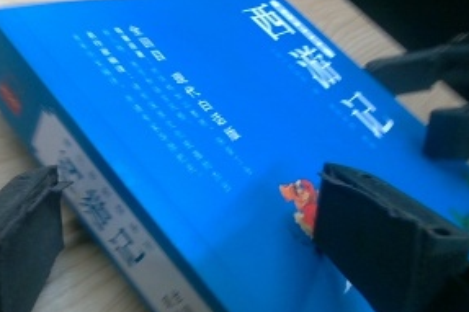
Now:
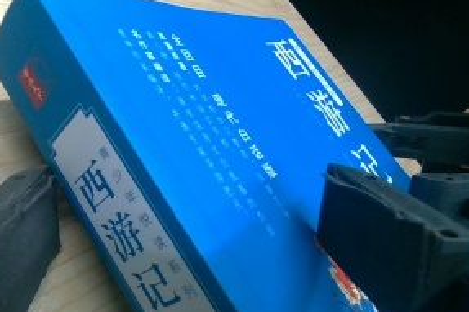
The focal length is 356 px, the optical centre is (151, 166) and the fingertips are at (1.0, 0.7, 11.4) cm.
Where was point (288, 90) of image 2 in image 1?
[266, 53]
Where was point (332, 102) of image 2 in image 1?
[321, 55]
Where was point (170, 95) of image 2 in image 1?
[125, 83]
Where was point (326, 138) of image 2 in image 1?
[310, 93]
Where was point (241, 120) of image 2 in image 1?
[203, 92]
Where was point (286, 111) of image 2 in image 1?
[262, 75]
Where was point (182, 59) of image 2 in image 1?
[140, 48]
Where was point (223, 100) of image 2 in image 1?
[183, 77]
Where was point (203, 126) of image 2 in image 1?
[158, 105]
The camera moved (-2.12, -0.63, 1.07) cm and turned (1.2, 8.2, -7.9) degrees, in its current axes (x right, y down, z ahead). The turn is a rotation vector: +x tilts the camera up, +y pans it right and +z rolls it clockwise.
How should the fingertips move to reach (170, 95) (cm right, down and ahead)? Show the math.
Same point in image 1: (125, 83)
Lens distortion: small
Corrected for the turn = (125, 83) rotated by (-1.2, -8.2, 7.9) degrees = (85, 83)
Shift in x = 85 - 170 = -85 px
Pixels from centre = 85 - 151 = -66 px
Depth = (focal length * move right - pixels from centre * move ahead) / shift = (356 * (-2.12) - (-66) * 1.07) / (-85) = (-754.72 - (-70.62)) / (-85) = -684.1 / (-85) = 8.0 cm
Right of the camera = (x - centre x) * depth / focal length = (170 - 151) * 8.0 / 356 = 0.4 cm
Down from the camera = (y - centre y) * depth / focal length = (95 - 166) * 8.0 / 356 = -1.6 cm
Offset = (right, down, depth) - fingertips = (0.4, -1.6, 8.0) - (1.0, 0.7, 11.4) = (-0.6, -2.3, -3.4) cm
Is that point where the fingertips would close? no
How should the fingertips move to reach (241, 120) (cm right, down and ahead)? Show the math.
Same point in image 1: (203, 92)
Lens distortion: small
Corrected for the turn = (203, 92) rotated by (-1.2, -8.2, 7.9) degrees = (161, 105)
Shift in x = 161 - 241 = -80 px
Pixels from centre = 161 - 151 = 10 px
Depth = (focal length * move right - pixels from centre * move ahead) / shift = (356 * (-2.12) - 10 * 1.07) / (-80) = (-754.72 - 10.7) / (-80) = -765.42 / (-80) = 9.6 cm
Right of the camera = (x - centre x) * depth / focal length = (241 - 151) * 9.6 / 356 = 2.4 cm
Down from the camera = (y - centre y) * depth / focal length = (120 - 166) * 9.6 / 356 = -1.2 cm
Offset = (right, down, depth) - fingertips = (2.4, -1.2, 9.6) - (1.0, 0.7, 11.4) = (1.4, -1.9, -1.8) cm
Is that point where the fingertips would close? no
